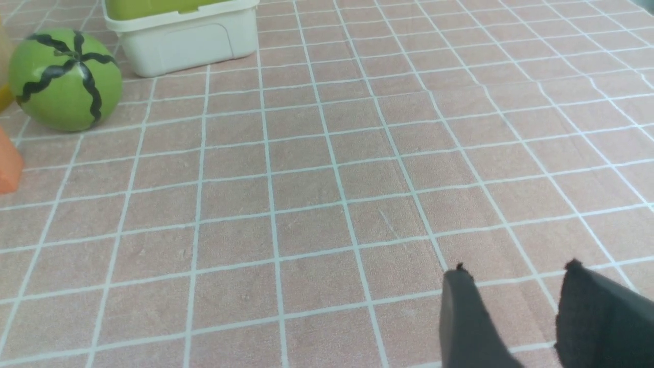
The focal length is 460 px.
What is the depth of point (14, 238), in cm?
30.2
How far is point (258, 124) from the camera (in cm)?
37.8
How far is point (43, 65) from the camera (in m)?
0.328
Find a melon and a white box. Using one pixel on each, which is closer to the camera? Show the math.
Melon: pixel (64, 79), depth ≈ 33.4 cm
White box: pixel (184, 40), depth ≈ 42.8 cm
Comparison: 33.4 < 42.8
Answer: melon
